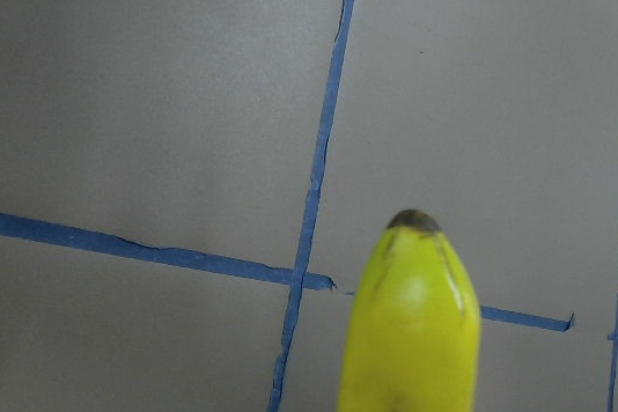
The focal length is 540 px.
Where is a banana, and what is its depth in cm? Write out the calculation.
Location: (407, 390)
Endpoints: (349, 331), (478, 344)
Apparent size = √((478 − 349)² + (344 − 331)²) = 130 px
True size ≈ 3.2 cm
Depth = focal length × true size ÷ apparent size = 540 × 3.2 ÷ 130 = 13.3 cm
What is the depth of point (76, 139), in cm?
27.1
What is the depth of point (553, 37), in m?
0.517
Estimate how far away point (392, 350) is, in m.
0.125
